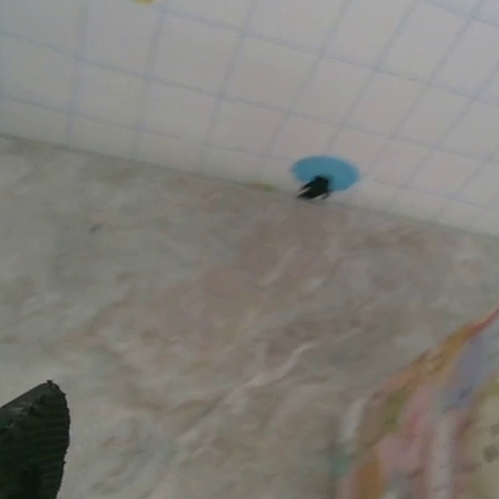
How far is the blurred paper bag seen at (470, 420) from my fingertips? -> roughly 0.207 m
